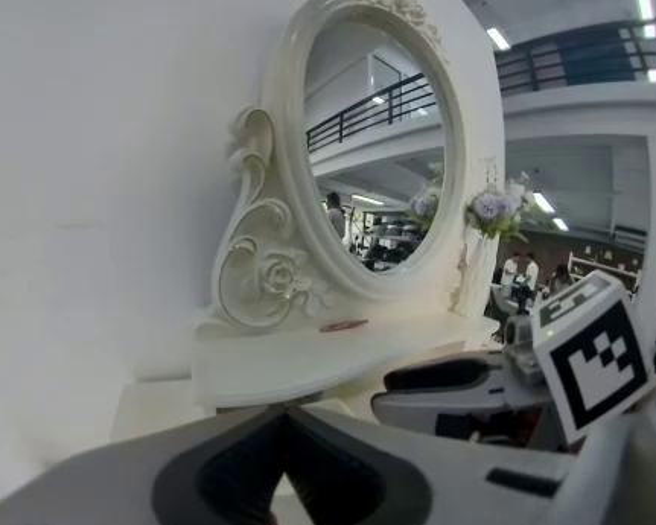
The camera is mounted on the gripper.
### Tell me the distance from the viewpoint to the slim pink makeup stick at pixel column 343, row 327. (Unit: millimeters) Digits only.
408

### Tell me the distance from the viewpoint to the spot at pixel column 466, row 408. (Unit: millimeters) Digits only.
127

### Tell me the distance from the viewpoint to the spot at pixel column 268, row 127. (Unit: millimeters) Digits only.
282

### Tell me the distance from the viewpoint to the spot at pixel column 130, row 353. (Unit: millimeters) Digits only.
289

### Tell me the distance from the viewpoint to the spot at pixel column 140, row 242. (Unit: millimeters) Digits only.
288

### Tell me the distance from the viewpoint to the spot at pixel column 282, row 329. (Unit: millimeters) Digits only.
348

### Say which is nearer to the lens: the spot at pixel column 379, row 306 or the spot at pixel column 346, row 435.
spot at pixel column 346, row 435

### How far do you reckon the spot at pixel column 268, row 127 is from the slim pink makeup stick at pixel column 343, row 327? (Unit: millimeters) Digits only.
341

